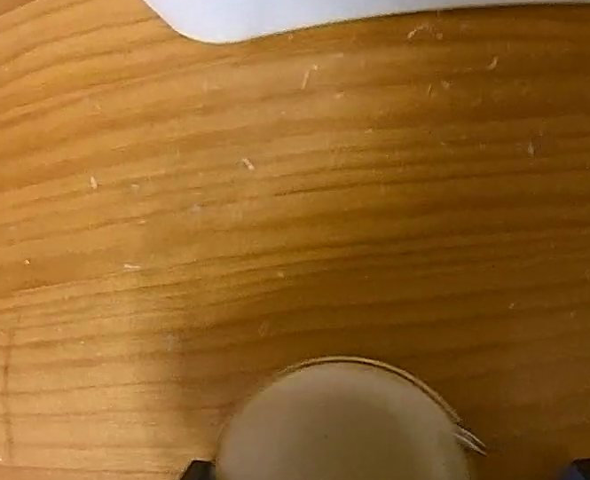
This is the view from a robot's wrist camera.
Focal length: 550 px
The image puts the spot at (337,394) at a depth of 10.4 cm.
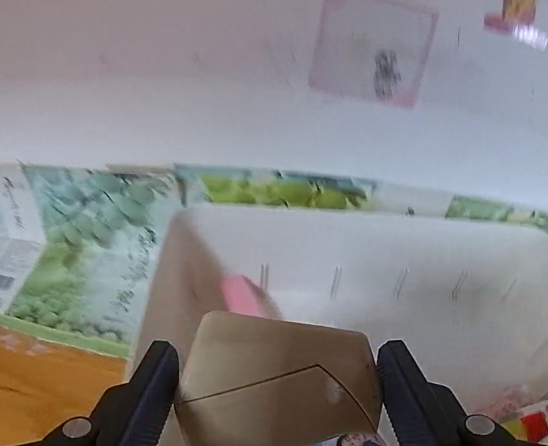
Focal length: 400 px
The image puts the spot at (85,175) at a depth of 30.4 cm.
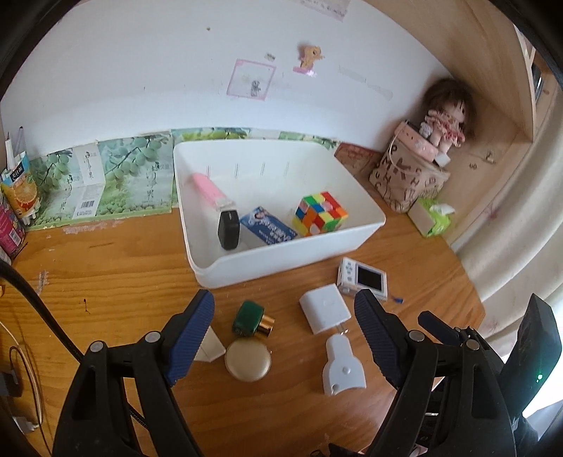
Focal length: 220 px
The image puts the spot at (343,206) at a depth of 42.2 cm.
